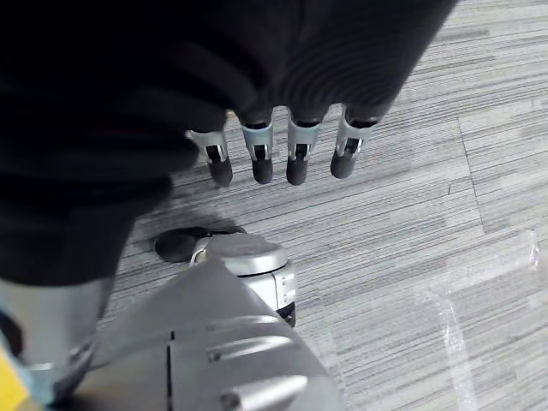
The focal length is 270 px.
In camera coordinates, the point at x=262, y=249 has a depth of 31 cm.
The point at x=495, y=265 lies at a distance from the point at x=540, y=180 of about 26 cm.
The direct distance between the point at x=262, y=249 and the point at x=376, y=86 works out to 24 cm.
